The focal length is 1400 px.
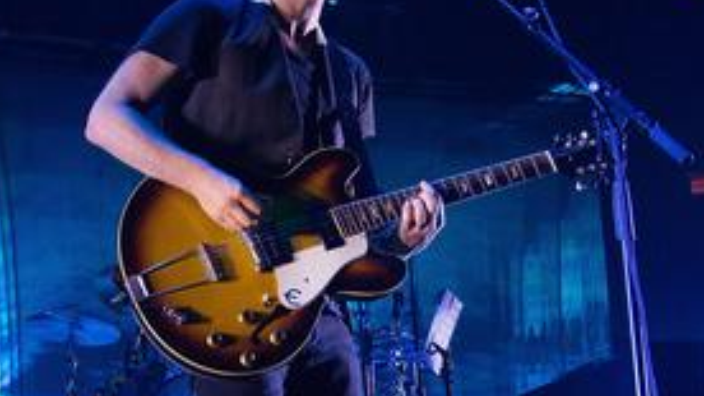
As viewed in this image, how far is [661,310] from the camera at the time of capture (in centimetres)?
1117

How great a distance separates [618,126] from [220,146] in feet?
5.12

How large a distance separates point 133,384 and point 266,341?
546 centimetres

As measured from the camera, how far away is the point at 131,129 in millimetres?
2842

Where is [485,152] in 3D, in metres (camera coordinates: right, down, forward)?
(1.10, -0.37, 11.61)

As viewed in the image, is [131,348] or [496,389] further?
[496,389]

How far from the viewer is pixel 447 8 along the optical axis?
10.7 meters

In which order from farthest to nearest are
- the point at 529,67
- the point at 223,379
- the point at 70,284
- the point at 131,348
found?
the point at 529,67
the point at 70,284
the point at 131,348
the point at 223,379

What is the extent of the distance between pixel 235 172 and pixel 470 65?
834cm

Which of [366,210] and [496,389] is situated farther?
[496,389]

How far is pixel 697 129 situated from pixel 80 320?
5585 mm

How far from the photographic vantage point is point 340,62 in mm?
3220

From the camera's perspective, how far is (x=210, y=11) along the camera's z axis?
9.70ft

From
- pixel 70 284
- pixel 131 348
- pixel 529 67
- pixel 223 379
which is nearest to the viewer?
pixel 223 379

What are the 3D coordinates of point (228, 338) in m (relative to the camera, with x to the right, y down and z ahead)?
(-0.25, 0.28, 2.78)

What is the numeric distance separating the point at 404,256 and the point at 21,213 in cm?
691

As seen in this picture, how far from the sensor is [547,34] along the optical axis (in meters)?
4.48

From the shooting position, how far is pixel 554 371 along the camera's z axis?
1126 cm

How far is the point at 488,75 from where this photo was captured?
11.3 m

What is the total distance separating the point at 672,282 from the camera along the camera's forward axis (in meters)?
11.2

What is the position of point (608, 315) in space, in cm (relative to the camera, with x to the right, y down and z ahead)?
(208, 96, 1145)

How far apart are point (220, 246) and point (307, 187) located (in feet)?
0.77
